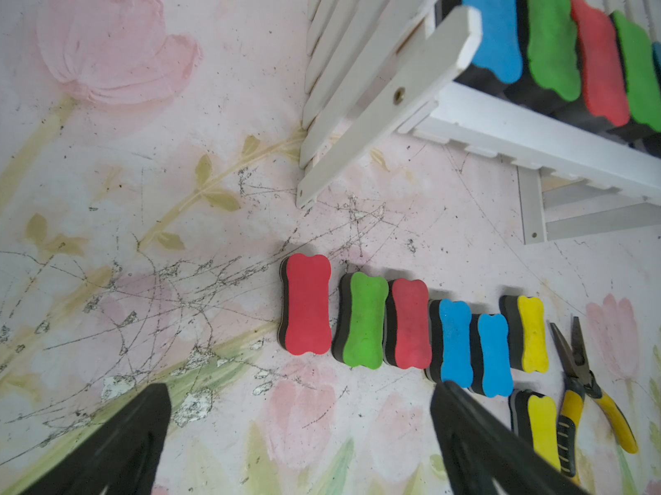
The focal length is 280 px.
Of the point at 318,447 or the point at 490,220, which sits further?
the point at 490,220

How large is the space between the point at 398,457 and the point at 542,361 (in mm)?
178

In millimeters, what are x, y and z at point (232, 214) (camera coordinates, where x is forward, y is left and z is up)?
(219, 81, 26)

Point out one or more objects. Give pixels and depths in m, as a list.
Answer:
- floor (248,304): 0.216 m

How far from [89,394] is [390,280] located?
0.776ft

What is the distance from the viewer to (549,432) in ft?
0.984

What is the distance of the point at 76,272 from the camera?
170mm

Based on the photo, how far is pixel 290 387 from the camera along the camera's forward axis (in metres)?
0.220

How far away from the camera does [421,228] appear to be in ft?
0.978

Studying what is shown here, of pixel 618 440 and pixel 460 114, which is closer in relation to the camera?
pixel 460 114

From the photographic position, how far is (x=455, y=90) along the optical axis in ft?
0.422

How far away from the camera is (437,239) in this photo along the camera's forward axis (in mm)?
305

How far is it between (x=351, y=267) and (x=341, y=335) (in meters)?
0.059

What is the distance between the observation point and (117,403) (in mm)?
171

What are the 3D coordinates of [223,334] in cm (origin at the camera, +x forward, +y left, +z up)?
(20.4, 8.2, -6.1)

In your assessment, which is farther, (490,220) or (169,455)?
(490,220)

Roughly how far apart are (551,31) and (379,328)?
0.199 metres

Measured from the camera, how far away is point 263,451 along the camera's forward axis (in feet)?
0.672
